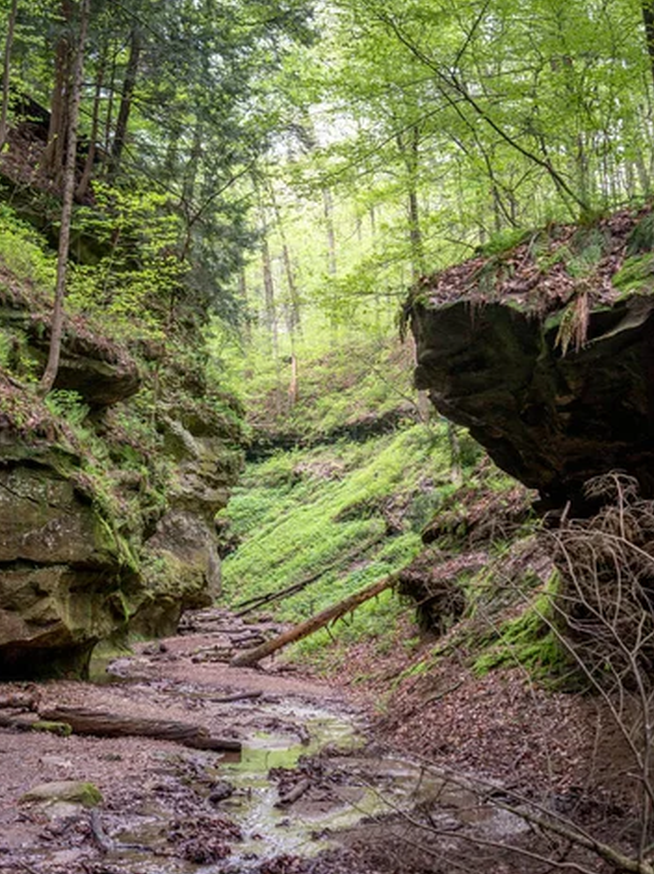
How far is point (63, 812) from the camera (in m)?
7.121
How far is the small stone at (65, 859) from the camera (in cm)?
614.1
